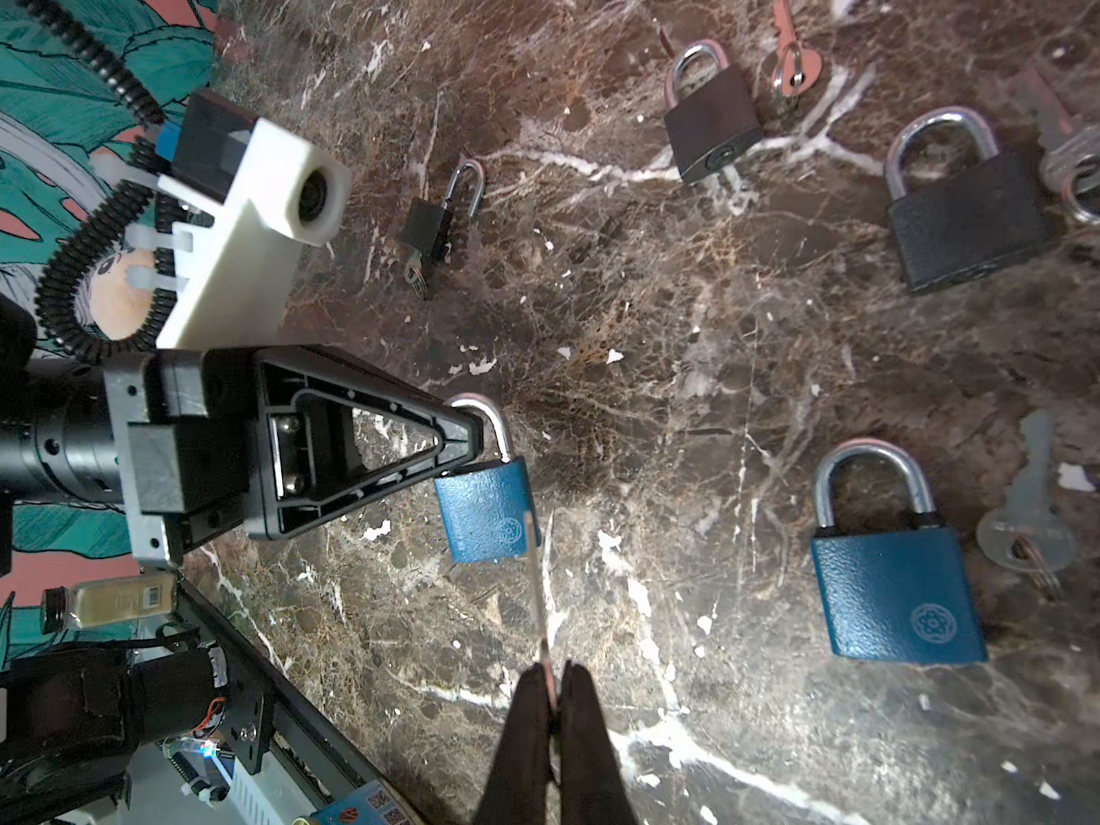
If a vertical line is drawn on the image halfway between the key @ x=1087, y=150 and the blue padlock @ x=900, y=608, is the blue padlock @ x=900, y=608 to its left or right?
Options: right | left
left
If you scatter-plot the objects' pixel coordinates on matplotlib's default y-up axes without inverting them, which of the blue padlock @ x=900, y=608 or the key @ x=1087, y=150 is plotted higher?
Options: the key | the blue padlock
the blue padlock
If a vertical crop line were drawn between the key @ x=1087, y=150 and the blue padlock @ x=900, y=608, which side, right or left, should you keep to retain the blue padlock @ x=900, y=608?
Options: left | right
left
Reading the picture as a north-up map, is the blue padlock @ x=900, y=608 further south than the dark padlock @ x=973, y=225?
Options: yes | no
yes
